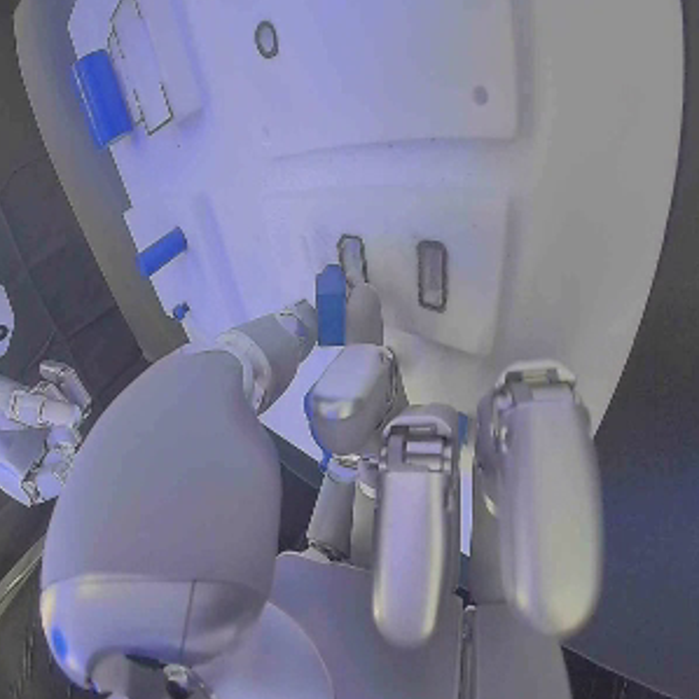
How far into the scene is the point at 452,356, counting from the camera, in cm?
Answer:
14.5 centimetres
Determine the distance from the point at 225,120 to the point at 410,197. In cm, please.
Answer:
10.7 centimetres
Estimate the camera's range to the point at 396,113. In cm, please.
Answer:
9.6 centimetres
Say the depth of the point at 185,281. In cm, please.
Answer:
24.7 centimetres
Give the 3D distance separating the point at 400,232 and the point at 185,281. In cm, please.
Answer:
20.4 centimetres
